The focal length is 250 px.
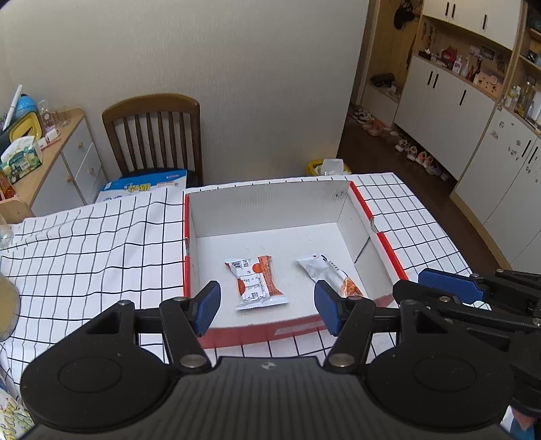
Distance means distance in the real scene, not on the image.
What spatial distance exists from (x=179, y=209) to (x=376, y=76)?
2903 mm

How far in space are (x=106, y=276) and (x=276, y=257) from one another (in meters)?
0.30

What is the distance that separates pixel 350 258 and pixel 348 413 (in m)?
0.42

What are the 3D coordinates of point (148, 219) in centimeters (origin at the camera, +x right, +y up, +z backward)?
(-22.8, 1.3, -45.2)

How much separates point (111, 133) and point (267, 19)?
0.81 metres

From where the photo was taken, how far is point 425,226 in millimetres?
506

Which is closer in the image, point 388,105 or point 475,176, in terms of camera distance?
point 475,176

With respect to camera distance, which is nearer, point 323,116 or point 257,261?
point 257,261

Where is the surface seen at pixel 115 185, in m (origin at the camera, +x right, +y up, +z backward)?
(-0.673, 0.176, -0.968)

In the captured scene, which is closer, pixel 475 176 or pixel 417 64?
pixel 475 176

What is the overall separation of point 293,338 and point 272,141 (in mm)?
1076

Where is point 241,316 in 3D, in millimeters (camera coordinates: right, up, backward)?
(-38, -133, -355)

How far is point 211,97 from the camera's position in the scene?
976 mm

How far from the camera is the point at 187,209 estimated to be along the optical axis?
0.35 meters

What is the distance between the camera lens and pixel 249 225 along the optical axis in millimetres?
446

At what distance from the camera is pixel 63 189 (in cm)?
63.8

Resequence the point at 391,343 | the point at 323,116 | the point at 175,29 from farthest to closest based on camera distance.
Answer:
the point at 323,116
the point at 175,29
the point at 391,343

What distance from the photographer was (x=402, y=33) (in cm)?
188.6

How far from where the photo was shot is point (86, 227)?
0.43 m

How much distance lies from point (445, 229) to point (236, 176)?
1532 millimetres

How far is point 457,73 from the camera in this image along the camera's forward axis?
1.50 metres

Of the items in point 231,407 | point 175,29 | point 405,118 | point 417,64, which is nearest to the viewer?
point 231,407

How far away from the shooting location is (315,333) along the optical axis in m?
0.34
